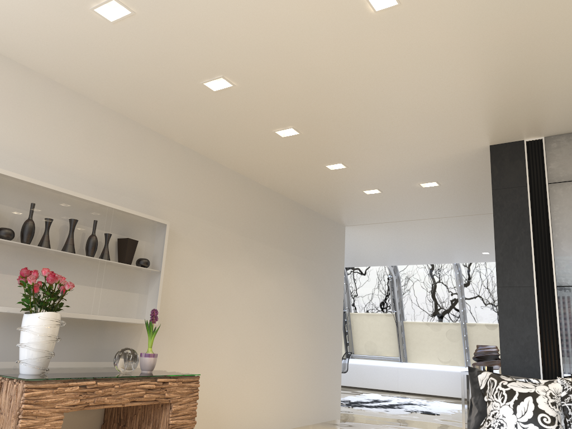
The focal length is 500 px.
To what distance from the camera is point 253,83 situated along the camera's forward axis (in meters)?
3.73

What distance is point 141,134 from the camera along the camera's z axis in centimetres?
456

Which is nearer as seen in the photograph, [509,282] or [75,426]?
[75,426]

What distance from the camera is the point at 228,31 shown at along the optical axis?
3.12 meters

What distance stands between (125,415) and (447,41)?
138 inches

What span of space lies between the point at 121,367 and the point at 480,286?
994cm

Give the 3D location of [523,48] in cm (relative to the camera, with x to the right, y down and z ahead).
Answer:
(149, -105, 312)

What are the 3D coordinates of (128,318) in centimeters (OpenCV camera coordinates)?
(-129, 85, 404)

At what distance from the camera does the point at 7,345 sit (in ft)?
11.1

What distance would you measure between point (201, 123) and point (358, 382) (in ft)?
32.5

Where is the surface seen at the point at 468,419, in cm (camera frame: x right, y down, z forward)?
(135, 151, 365)

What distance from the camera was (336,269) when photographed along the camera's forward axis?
24.9 feet

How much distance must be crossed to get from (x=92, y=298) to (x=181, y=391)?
0.98 metres

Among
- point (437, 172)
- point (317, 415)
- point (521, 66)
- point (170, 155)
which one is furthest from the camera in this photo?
point (317, 415)

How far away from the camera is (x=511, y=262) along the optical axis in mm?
4242

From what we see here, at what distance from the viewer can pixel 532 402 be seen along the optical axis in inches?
127

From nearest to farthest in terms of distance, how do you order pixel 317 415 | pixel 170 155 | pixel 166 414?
1. pixel 166 414
2. pixel 170 155
3. pixel 317 415

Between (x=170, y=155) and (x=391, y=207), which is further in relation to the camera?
(x=391, y=207)

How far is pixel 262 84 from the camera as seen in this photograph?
12.3 ft

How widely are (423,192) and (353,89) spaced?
2.68 meters

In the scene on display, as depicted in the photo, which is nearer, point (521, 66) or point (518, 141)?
point (521, 66)

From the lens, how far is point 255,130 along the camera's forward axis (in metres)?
4.56

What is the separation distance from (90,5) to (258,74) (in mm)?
1192
